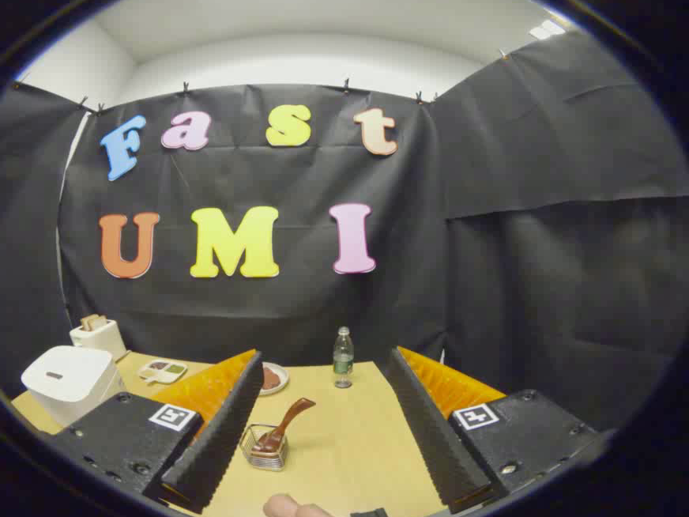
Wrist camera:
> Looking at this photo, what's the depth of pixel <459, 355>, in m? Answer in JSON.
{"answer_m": 0.969}
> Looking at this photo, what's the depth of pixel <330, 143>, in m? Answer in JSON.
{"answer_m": 1.002}
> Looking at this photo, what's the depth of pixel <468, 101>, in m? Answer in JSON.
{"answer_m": 0.818}
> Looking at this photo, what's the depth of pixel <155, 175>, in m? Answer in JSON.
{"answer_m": 0.802}
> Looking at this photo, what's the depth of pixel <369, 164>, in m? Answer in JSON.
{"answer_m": 1.030}
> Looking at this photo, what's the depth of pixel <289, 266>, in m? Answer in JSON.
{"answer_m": 0.960}
